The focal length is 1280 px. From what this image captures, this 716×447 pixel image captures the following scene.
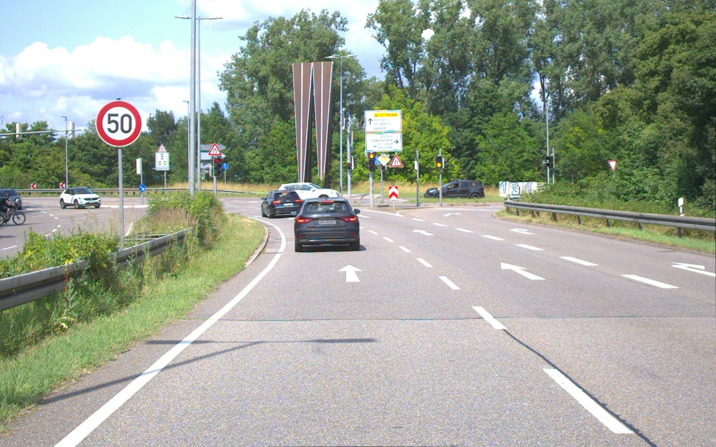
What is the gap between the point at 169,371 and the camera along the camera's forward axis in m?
11.0

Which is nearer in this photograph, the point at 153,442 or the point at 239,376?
the point at 153,442

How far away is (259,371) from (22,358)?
2.24 meters

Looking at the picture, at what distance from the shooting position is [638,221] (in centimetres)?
4262

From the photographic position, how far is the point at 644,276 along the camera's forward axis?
22760 millimetres

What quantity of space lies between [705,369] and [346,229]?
2162 cm

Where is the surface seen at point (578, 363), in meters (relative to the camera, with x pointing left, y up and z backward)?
(-2.04, -1.31, -11.69)

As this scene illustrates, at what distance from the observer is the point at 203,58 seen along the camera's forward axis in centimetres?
3435

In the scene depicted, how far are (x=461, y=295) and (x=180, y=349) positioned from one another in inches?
286

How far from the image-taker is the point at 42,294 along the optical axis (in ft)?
42.7

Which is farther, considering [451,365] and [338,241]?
[338,241]

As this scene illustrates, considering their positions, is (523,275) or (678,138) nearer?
(523,275)

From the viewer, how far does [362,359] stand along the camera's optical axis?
11899 millimetres

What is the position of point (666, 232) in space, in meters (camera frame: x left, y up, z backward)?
(-9.11, -0.40, -37.39)

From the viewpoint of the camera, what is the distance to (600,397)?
31.7 feet

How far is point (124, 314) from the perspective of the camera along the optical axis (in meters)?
15.8

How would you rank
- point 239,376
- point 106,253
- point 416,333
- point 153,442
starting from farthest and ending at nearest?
point 106,253, point 416,333, point 239,376, point 153,442

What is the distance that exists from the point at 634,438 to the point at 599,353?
4238 millimetres

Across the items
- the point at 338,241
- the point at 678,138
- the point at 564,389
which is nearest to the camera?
the point at 564,389

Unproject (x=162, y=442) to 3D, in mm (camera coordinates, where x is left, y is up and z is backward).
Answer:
(1185, -1364, -7846)

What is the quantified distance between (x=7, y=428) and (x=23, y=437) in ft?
0.58

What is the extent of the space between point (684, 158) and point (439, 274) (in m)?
23.2

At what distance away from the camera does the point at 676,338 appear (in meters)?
13.6
